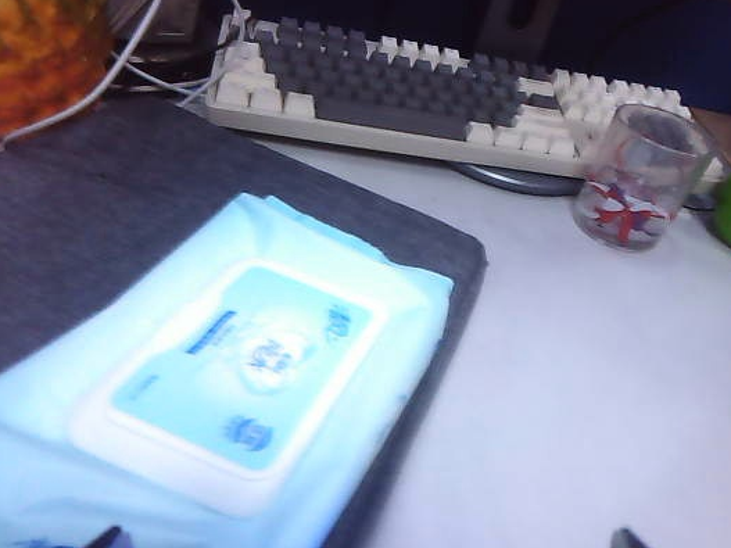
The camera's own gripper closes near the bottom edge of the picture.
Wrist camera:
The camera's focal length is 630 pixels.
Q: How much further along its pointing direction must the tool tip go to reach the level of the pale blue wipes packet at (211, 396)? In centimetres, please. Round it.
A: 11
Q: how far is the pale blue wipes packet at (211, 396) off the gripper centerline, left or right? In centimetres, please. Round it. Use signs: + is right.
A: -7
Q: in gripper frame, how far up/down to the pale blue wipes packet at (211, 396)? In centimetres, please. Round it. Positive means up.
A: -6
